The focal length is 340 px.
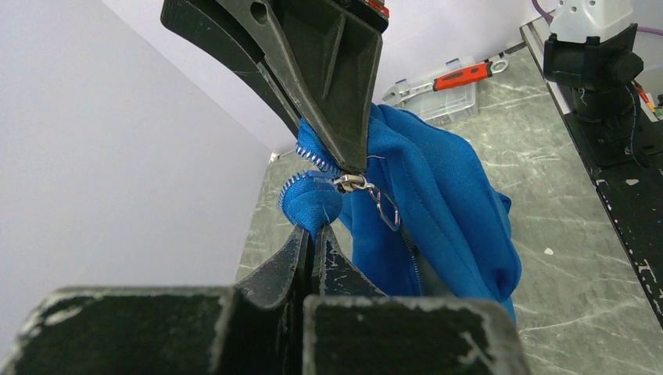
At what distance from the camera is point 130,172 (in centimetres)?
67.6

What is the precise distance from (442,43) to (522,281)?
1.693ft

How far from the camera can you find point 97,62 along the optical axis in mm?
681

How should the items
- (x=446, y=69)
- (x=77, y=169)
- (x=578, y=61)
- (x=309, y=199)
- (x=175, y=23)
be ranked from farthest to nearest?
(x=446, y=69) → (x=77, y=169) → (x=578, y=61) → (x=175, y=23) → (x=309, y=199)

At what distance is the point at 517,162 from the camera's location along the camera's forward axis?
1.722ft

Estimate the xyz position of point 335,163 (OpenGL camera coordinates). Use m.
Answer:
(0.002, 0.012, -0.150)

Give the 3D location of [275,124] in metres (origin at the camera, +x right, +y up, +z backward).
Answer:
(-0.155, 0.184, -0.953)

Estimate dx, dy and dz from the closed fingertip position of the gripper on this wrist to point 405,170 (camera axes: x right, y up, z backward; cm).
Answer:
(4.3, 2.7, -1.8)

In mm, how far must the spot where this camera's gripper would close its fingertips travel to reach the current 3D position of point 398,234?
59

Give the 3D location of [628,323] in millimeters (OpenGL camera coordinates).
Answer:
(311, -139, -348)

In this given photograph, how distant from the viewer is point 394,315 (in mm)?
33

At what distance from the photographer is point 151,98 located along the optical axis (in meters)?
0.759

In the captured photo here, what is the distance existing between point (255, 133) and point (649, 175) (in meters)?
0.855

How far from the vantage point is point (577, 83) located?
1.360ft

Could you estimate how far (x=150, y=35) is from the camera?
0.773m

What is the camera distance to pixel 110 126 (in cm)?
66.7

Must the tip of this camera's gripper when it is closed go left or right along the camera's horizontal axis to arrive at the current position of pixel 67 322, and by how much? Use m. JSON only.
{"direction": "left", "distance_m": 0.019}

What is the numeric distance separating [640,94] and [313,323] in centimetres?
63.1

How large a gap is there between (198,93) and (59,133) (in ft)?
1.141

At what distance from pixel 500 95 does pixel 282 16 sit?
57.8cm

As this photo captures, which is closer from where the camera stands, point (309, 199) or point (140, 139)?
point (309, 199)

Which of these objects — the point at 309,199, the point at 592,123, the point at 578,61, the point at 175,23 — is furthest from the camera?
the point at 592,123

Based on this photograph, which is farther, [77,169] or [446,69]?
[446,69]

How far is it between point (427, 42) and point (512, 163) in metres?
0.341

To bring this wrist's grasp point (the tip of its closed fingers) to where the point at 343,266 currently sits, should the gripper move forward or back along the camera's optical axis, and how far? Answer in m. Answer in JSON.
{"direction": "back", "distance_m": 0.056}

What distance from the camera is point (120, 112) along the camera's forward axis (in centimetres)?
69.2

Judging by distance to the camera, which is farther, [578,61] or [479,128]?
[479,128]
